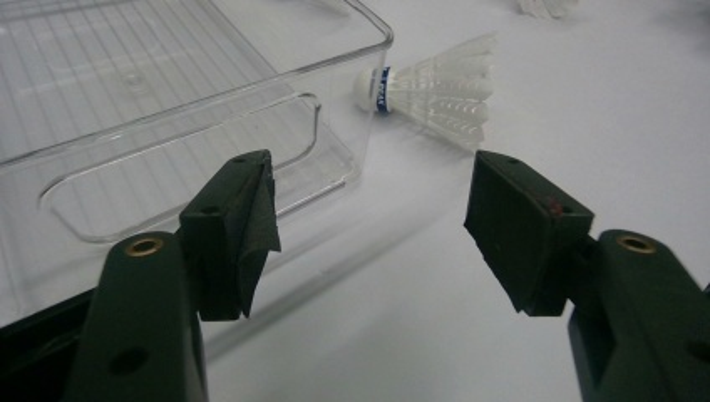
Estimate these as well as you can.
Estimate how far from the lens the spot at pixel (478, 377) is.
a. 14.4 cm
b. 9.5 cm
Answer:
a
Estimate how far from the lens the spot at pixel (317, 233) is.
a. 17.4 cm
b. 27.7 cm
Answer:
a
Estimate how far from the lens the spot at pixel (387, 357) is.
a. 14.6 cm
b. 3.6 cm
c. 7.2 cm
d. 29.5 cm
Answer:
a
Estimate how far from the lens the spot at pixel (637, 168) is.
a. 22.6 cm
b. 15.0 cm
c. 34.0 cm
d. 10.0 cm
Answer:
a
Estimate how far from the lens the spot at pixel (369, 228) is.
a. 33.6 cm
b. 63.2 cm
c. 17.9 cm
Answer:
c
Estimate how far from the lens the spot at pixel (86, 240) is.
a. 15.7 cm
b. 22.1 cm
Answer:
a
